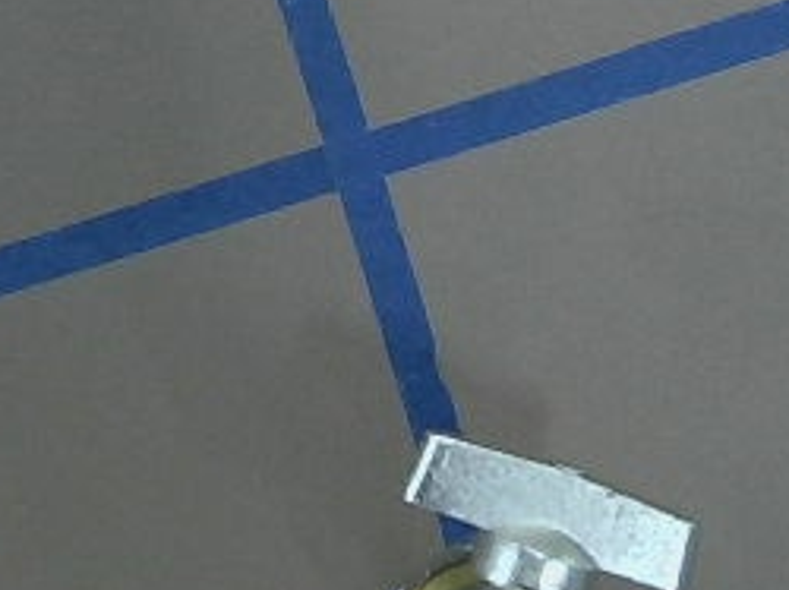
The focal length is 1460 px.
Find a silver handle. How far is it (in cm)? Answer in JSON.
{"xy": [553, 519], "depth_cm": 24.5}
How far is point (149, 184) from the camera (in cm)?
30.8
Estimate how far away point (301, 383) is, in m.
0.304
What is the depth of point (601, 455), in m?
0.299
